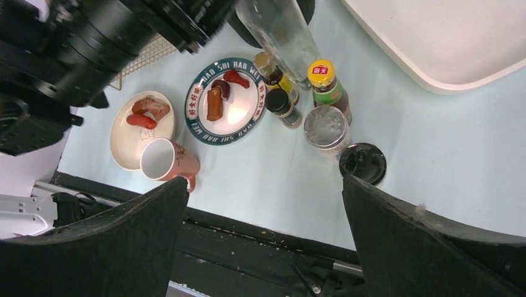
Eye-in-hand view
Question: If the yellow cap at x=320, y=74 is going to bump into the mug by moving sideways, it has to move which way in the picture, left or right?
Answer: left

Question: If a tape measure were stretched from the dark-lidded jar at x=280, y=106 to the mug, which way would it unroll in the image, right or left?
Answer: left

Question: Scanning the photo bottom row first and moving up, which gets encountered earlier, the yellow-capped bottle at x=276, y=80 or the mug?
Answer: the mug

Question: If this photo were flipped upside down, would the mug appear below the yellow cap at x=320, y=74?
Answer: no

